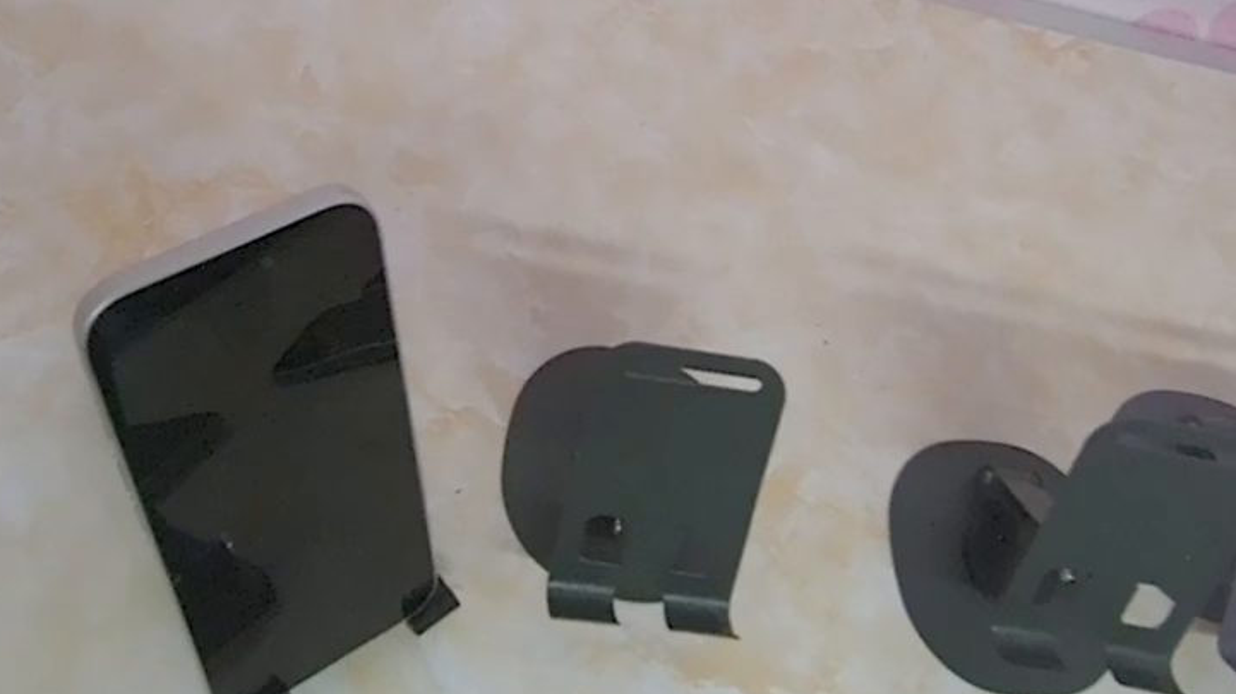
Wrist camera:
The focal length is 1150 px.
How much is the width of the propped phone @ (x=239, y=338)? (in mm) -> Looks like 69 millimeters.
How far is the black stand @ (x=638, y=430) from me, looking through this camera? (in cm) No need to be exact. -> The camera is 33 centimeters from the black stand @ (x=638, y=430).
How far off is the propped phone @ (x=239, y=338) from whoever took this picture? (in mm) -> Estimated at 264 millimeters.
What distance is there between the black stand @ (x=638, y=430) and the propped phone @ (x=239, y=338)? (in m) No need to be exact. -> Around 0.13 meters.
